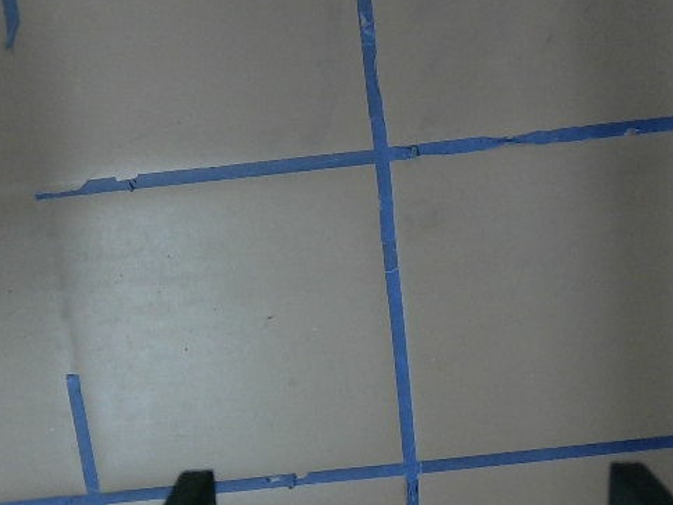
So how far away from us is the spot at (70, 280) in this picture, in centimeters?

Roughly 49 centimeters.

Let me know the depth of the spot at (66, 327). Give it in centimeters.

Roughly 49 centimeters.

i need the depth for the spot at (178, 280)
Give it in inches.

Roughly 19 inches.

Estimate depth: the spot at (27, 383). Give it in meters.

Roughly 0.50 meters.

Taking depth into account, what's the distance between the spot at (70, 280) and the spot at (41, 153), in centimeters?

Roughly 9 centimeters.

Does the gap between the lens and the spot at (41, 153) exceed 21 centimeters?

Yes.

